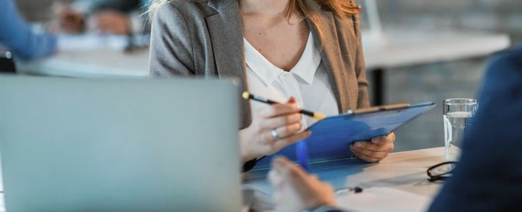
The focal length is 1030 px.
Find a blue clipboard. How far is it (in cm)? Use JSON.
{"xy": [349, 132], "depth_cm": 178.3}
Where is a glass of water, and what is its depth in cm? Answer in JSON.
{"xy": [456, 124], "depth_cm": 190.9}
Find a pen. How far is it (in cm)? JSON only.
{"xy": [270, 101], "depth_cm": 172.0}
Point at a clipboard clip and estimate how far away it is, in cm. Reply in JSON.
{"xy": [378, 108], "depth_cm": 168.2}
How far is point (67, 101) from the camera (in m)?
1.562
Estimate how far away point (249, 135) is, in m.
1.782
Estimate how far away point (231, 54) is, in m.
2.081
